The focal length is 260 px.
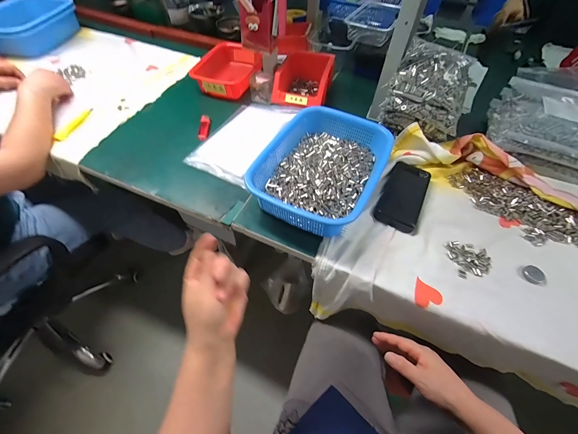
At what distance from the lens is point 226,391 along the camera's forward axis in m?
0.305

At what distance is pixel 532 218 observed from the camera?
0.500 metres

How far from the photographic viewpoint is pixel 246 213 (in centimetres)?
49.3

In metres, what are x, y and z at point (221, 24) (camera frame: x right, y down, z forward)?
(-0.227, -0.652, 0.894)

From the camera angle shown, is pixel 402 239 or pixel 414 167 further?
pixel 414 167

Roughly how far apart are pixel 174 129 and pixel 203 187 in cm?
21.0

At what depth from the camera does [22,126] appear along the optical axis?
21.98 inches

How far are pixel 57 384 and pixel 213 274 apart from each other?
3.565 ft

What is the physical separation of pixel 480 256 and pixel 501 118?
367 mm

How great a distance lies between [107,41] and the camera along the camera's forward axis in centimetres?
89.5

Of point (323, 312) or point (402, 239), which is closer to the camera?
point (402, 239)

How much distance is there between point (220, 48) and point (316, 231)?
648 mm

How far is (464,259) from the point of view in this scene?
1.469ft

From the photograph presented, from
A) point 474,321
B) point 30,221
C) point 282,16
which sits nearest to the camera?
point 474,321

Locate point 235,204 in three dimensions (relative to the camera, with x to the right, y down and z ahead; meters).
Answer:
(-0.104, -0.025, 0.510)

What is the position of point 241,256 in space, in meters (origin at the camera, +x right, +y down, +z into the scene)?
(-0.166, 0.138, 0.928)

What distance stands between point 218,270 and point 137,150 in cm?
43.2

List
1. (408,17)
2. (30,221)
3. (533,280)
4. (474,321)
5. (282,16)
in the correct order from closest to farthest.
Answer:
1. (474,321)
2. (533,280)
3. (408,17)
4. (282,16)
5. (30,221)

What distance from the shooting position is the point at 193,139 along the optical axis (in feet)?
2.012

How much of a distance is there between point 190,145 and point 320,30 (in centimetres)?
62.1

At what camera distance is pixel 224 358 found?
0.306 m

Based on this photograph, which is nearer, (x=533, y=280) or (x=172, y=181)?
(x=533, y=280)

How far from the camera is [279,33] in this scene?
1.902ft
